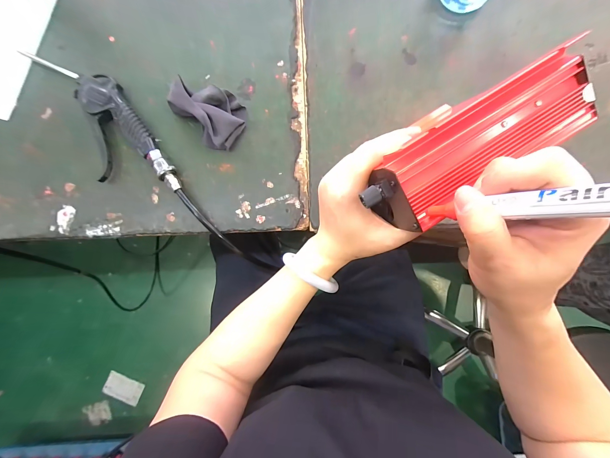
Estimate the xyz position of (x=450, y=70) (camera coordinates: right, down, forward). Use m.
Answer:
(0.194, -0.212, 0.346)

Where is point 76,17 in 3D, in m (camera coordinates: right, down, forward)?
(-0.302, -0.280, 0.343)

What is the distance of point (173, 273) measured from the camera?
1018 millimetres

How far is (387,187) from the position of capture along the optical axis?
0.201 m

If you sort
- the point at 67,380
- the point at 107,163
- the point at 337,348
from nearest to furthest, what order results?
the point at 107,163
the point at 337,348
the point at 67,380

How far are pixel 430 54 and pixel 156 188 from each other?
40.2 cm

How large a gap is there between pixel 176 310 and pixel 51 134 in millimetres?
890

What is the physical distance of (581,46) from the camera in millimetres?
346

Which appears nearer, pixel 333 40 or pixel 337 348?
pixel 333 40

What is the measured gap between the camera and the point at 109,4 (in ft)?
1.124

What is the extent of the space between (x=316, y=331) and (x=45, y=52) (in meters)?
0.542

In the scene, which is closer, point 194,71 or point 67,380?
point 194,71

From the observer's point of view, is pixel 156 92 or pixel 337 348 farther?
pixel 337 348

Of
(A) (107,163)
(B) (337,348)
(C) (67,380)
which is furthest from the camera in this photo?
(C) (67,380)

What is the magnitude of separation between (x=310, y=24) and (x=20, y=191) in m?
0.421

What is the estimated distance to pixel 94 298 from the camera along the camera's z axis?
0.934 metres

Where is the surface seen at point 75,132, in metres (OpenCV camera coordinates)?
(-0.282, -0.119, 0.319)

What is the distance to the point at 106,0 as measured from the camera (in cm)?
34.2

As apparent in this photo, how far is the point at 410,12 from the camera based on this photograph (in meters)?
0.351

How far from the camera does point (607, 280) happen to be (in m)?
0.512

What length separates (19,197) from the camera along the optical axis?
316mm

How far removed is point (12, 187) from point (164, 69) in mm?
232

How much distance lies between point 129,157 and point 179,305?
0.890 meters
